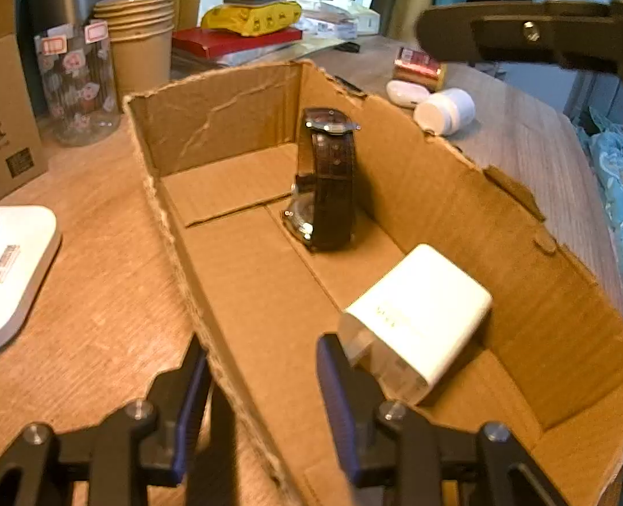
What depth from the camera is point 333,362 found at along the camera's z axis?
0.105m

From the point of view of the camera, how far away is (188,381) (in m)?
0.088

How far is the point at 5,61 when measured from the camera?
0.462ft

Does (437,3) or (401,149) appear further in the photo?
(437,3)

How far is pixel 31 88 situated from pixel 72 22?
0.083 m

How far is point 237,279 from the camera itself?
169 millimetres

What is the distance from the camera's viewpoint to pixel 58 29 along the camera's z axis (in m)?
0.199

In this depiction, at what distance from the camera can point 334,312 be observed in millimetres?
164

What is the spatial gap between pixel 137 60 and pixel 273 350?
27.2 cm

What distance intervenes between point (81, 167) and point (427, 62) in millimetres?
382

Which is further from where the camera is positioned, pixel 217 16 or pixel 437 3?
pixel 437 3

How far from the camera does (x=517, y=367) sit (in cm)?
14.1

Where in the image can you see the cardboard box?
(568, 281)

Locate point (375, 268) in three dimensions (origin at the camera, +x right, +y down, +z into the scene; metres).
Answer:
(0.034, 0.008, 0.186)

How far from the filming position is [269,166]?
233mm

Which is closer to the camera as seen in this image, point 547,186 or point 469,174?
point 469,174

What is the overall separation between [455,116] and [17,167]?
0.380 meters

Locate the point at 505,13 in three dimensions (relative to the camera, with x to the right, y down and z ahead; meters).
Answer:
(0.059, -0.067, 0.072)
